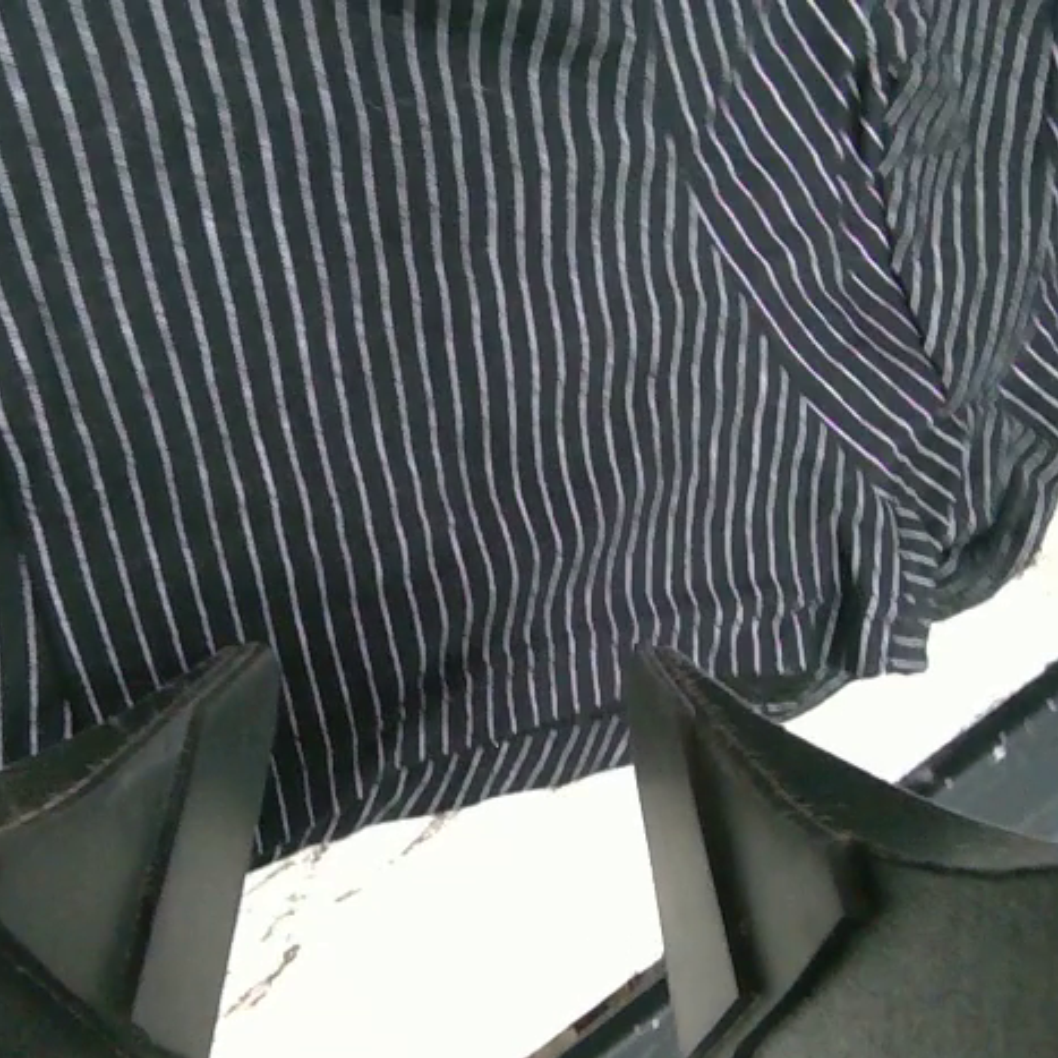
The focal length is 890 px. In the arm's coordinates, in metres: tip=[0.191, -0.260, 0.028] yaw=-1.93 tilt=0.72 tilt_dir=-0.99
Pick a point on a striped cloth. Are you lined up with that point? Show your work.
Striped cloth: at (451, 352)
Going straight down, the gripper lands at: (410, 633)
Offset right in the image ≈ 0.009 m
Offset up in the image ≈ 0.050 m
Image right, in the arm's axes = (cos(yaw), sin(yaw)) = (cos(-1.93), sin(-1.93)) = (-0.352, -0.936)
Image up, in the arm's axes = (-sin(yaw), cos(yaw)) = (0.936, -0.352)
Move = offset right * image right + offset up * image up = 0.009 * (-0.352, -0.936) + 0.050 * (0.936, -0.352) = (0.044, -0.026) m
Goal = tip + move = (0.191, -0.260) + (0.044, -0.026) = (0.235, -0.286) m
Distance to move = sqrt(0.044^2 + (-0.026)^2) = 0.051 m
Lined up (within 0.02 m)? 0.051 >= 0.02, so no
